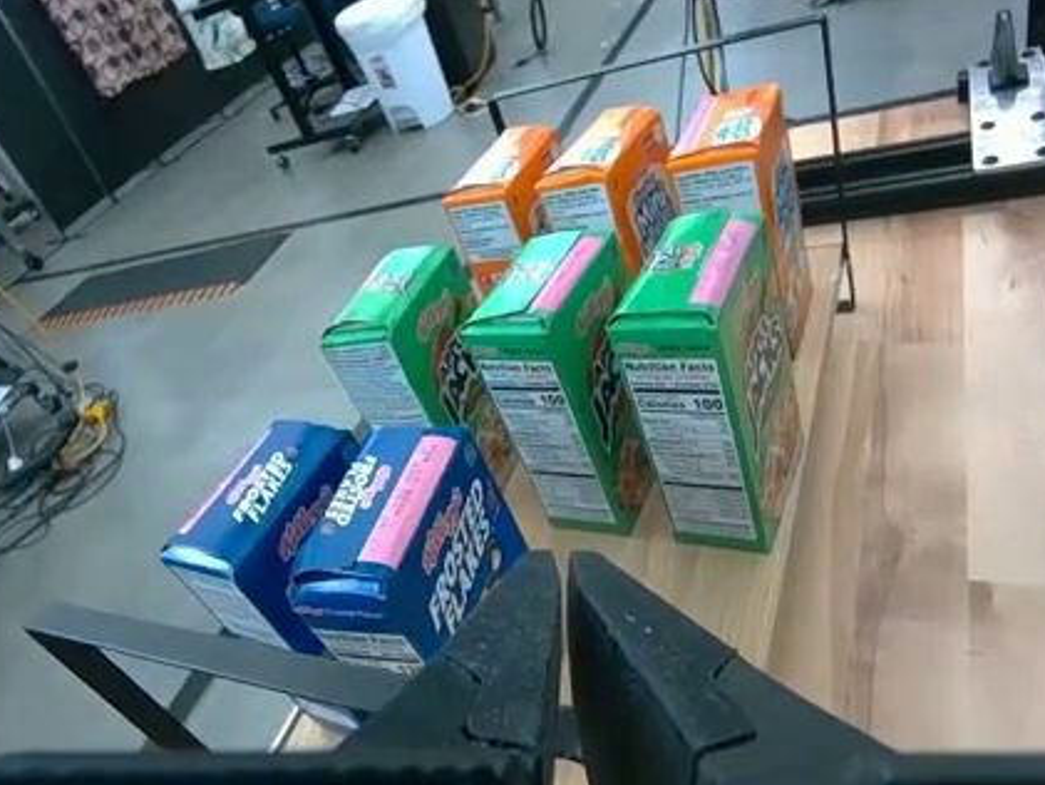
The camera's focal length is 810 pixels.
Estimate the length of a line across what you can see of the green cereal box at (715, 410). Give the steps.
Physical span ≈ 13.8 cm
Endpoints: (674, 222), (746, 547)
Apparent span = √((746 - 674)² + (547 - 222)²) = 333 px
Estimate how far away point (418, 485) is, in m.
0.256
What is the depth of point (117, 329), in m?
3.597
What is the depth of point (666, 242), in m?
0.310
